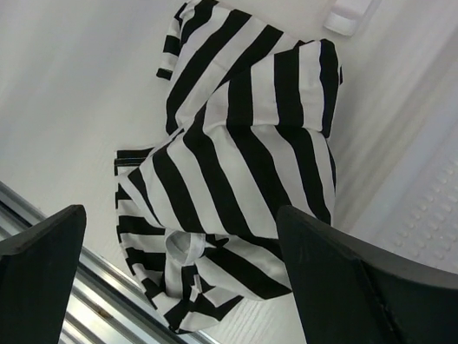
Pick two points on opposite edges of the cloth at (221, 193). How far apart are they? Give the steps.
Actual size ≈ 31.3 cm
Edges: (173, 330), (279, 30)
Apparent size = √((279 - 173)² + (330 - 30)²) = 318 px
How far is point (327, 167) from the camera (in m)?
0.26
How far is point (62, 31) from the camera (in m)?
0.43
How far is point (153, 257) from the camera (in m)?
0.36
